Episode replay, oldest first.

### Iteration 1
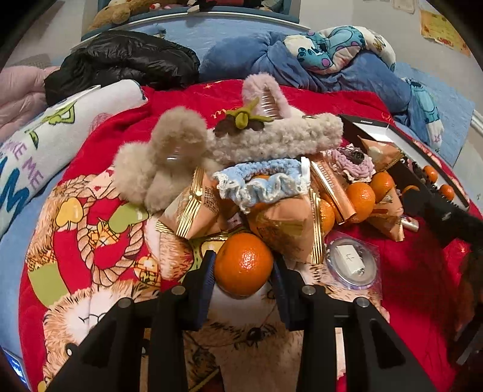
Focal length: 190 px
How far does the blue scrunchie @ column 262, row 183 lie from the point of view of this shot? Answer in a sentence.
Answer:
It's roughly 3.7 inches from the lens.

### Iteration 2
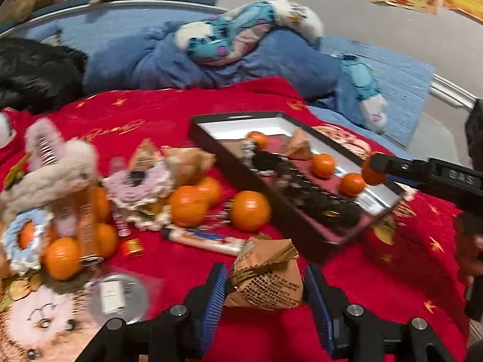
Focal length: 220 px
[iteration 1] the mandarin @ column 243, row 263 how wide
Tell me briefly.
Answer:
Something like 1.3 inches.
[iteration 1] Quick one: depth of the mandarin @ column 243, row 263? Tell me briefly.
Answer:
Around 3.9 inches.
